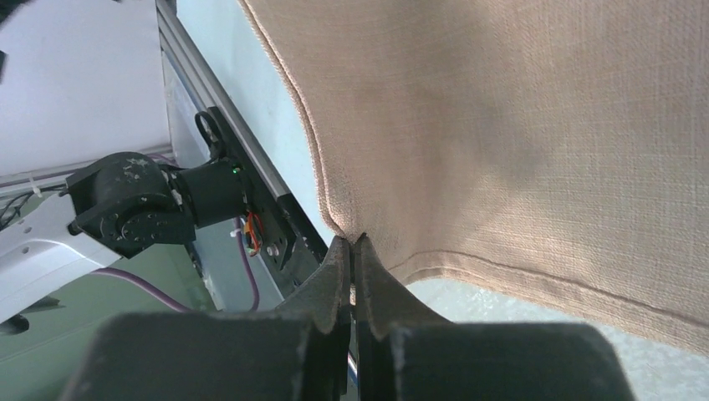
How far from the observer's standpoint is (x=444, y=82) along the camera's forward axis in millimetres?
156

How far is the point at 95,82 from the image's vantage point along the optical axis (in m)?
0.526

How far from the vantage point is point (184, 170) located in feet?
1.191

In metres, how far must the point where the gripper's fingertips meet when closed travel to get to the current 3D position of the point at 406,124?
0.056

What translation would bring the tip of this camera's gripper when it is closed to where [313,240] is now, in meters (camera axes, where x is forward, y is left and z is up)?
(0.171, 0.037, -0.018)

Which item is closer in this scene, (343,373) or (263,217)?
(343,373)

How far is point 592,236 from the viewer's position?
0.130 meters

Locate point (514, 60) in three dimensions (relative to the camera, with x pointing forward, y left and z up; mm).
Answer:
(132, -58, 52)

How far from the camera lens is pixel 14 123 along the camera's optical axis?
508mm

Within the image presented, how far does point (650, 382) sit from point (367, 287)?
0.119 metres

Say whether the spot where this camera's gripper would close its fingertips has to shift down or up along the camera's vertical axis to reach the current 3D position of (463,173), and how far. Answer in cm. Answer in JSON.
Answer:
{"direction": "up", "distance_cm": 2.9}

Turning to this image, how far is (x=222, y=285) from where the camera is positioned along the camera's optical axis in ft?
2.212

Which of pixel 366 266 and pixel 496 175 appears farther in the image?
pixel 496 175

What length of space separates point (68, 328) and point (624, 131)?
5.386 ft

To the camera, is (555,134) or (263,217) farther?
(263,217)

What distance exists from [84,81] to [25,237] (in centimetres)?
32.8

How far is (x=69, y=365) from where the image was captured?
1364 mm

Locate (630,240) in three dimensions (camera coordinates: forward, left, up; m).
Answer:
(0.120, -0.092, -0.013)

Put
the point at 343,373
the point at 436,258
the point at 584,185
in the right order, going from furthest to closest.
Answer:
the point at 436,258
the point at 584,185
the point at 343,373

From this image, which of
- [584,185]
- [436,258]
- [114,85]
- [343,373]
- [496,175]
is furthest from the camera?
[114,85]

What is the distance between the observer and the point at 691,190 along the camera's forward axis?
104mm

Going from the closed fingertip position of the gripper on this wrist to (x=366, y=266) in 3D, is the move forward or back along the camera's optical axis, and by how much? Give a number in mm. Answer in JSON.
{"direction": "back", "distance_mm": 43}

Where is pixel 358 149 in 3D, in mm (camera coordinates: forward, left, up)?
(138, 0, 19)

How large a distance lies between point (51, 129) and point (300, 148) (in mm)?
494

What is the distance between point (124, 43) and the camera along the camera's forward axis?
0.509 metres

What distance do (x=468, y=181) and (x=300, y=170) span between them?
16.9 cm

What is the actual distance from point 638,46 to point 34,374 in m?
1.843
